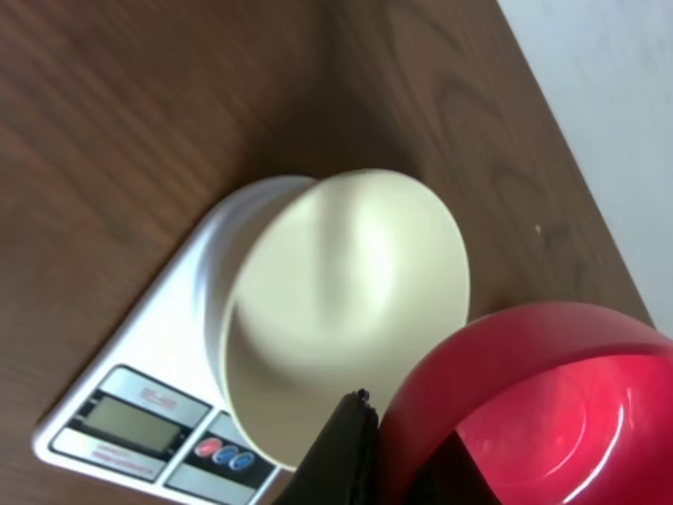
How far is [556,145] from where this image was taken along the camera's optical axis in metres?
0.532

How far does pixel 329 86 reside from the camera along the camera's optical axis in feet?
1.158

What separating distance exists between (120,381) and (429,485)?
26.0cm

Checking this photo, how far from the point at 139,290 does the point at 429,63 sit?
27.5 cm

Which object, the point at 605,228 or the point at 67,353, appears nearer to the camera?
the point at 67,353

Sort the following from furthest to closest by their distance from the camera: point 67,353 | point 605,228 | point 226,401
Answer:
point 605,228 → point 67,353 → point 226,401

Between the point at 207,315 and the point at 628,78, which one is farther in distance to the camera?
the point at 628,78

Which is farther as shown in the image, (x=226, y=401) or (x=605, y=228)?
(x=605, y=228)

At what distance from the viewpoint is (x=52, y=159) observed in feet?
0.884

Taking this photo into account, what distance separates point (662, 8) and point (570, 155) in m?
0.218

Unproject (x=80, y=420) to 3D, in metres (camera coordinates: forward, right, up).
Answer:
(0.285, -0.134, -0.089)

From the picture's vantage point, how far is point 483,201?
476mm

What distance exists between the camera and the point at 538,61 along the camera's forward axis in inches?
18.43

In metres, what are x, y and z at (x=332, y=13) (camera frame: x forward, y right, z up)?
(0.344, -0.002, 0.163)

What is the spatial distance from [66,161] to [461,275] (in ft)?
0.753

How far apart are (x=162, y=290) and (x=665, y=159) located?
1.580ft

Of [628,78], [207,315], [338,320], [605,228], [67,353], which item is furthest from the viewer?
[605,228]

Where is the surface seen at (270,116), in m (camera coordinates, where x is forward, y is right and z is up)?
(0.332, -0.042, 0.088)

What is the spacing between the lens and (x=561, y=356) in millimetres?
75

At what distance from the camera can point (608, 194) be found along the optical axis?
0.577 m

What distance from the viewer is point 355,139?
37.4 centimetres

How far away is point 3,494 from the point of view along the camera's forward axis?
28.6 cm

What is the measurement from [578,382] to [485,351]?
0.035 m
